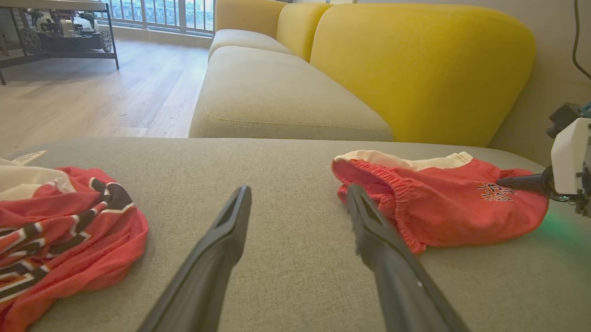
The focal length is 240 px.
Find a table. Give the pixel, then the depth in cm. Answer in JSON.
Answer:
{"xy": [49, 26], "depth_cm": 204.0}

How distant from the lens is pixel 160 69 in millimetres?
2102

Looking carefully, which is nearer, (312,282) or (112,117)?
(312,282)

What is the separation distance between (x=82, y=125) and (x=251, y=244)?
4.361 feet

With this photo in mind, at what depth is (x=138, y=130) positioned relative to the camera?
1.143 meters

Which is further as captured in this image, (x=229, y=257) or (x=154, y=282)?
(x=154, y=282)

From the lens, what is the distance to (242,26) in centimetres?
254.7

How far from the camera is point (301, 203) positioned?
0.276 m

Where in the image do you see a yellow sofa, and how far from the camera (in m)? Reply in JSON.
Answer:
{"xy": [416, 66], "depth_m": 0.699}

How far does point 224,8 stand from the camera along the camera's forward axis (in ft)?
8.146

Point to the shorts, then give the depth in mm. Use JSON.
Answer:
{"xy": [442, 211], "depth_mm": 243}

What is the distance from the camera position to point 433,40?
0.652m

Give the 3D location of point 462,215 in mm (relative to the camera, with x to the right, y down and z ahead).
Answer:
(171, 51, 243)

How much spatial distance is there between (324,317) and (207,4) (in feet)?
13.198

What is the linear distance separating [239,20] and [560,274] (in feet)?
9.612

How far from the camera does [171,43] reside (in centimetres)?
318.2

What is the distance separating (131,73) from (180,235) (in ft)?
7.172

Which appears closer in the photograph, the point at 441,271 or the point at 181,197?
the point at 441,271

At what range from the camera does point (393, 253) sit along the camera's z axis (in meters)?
0.073

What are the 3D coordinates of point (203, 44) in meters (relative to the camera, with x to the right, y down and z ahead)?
(-1.244, -1.654, 3.318)
